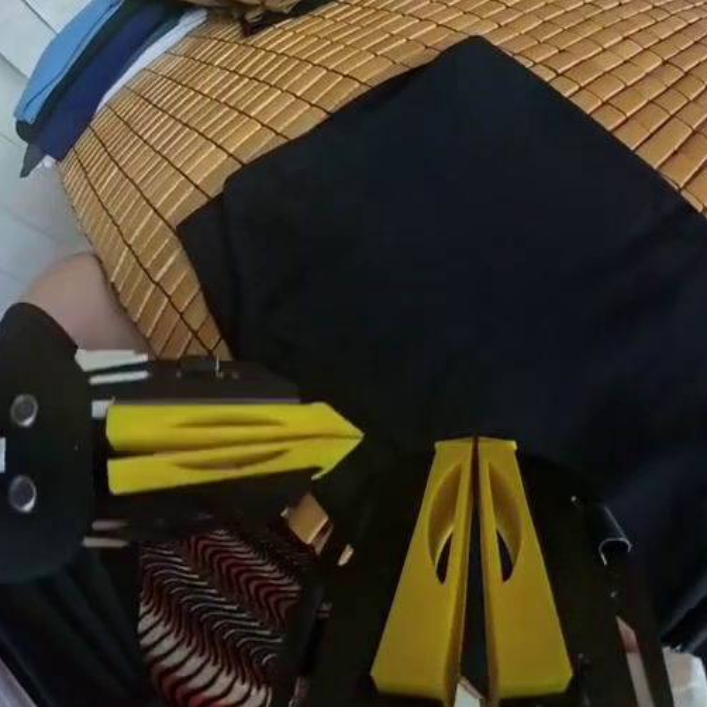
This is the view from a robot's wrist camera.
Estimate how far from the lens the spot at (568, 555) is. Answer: 2.5 in
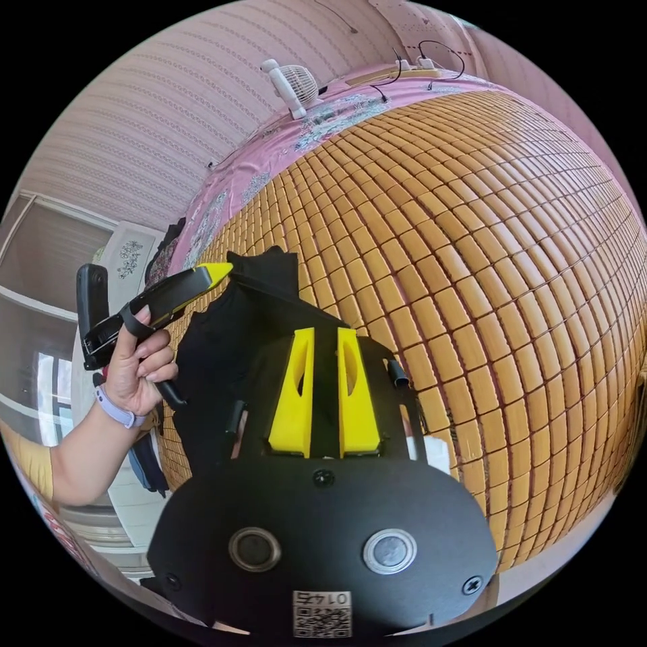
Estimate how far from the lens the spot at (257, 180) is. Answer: 16.9 in
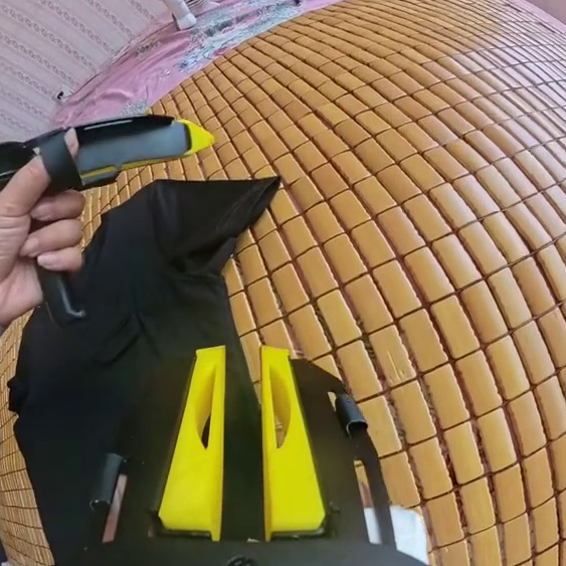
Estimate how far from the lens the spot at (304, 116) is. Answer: 11.4 in
